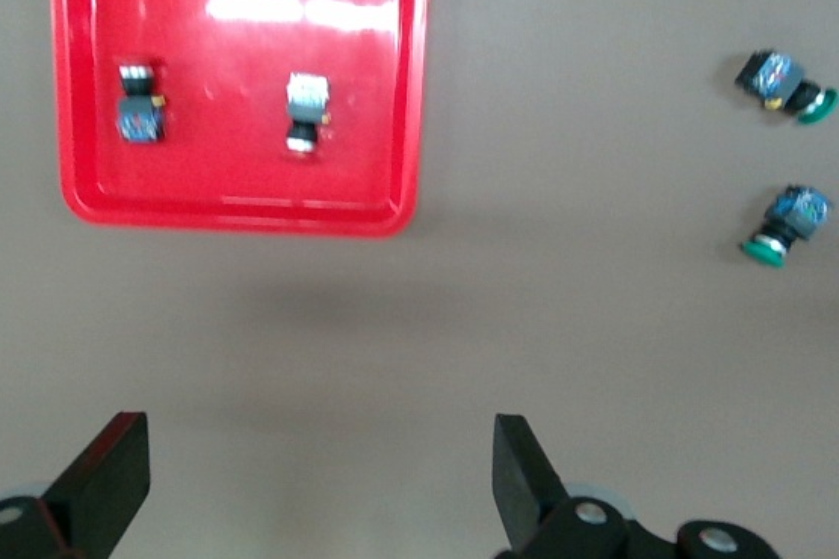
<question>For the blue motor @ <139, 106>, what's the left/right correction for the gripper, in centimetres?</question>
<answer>18.8 centimetres left.</answer>
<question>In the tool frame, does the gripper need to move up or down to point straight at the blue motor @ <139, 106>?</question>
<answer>Up.</answer>
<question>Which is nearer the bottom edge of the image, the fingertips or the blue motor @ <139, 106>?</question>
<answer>The fingertips.</answer>
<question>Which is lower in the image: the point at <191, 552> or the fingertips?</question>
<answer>The point at <191, 552>.</answer>
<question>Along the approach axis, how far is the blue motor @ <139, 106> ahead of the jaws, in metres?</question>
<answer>0.373 metres.</answer>
